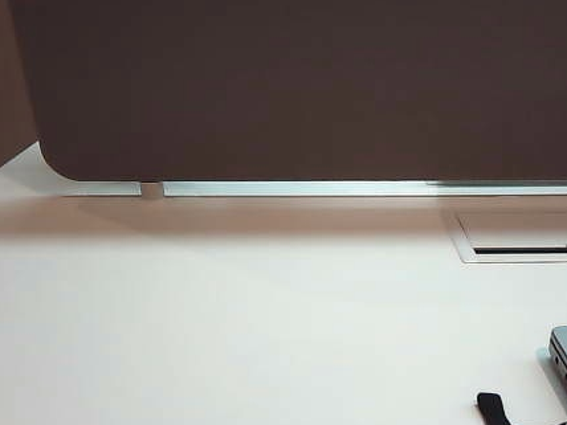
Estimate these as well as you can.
farther of pixel (319, 395) and pixel (58, 281) = Pixel (58, 281).
farther of pixel (61, 139) and pixel (135, 315) = Pixel (61, 139).
pixel (192, 35) observed depth = 57 centimeters.
